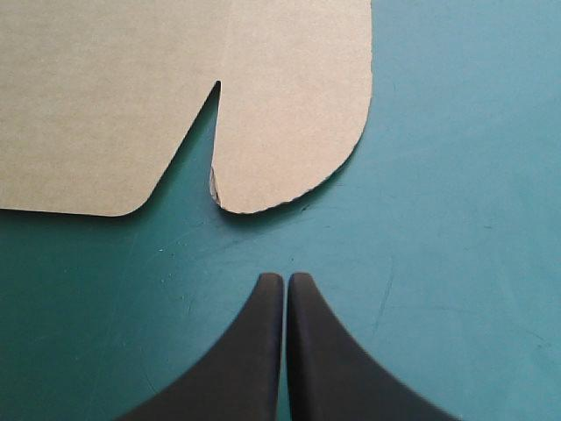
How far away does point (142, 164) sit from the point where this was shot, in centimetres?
About 22.8cm from the camera.
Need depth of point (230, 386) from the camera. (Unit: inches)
It's roughly 2.7in from the lens.
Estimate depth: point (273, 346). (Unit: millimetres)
I'd say 83mm.
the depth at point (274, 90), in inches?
Roughly 9.3in.
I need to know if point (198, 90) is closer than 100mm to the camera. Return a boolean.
False
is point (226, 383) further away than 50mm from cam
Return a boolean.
True
